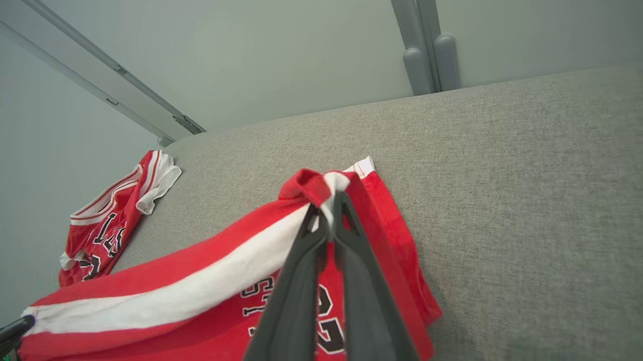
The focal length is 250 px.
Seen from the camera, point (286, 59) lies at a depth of 603 mm.
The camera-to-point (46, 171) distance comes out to 724 mm.
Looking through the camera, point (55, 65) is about 744 mm away.
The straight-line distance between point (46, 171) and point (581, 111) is 1177 mm.
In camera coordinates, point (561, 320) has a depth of 116 mm.
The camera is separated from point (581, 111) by 162 mm.
